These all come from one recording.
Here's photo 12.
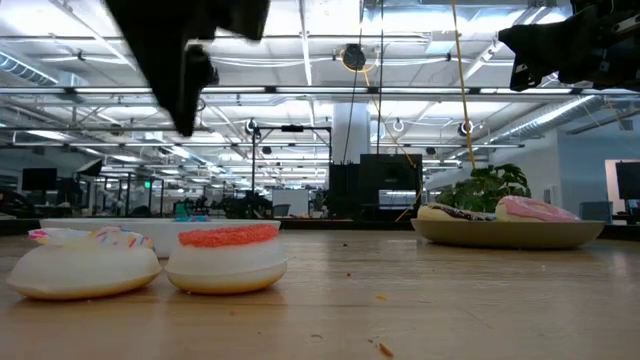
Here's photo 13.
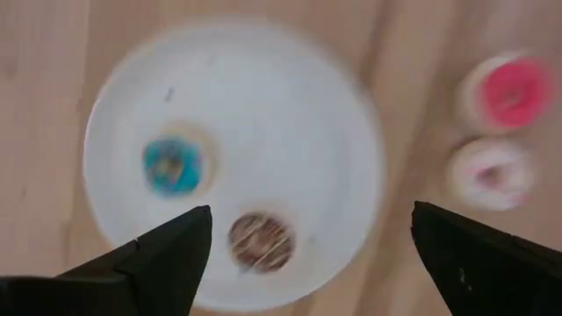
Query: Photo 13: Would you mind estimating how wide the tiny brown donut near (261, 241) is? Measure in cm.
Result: roughly 4.9 cm
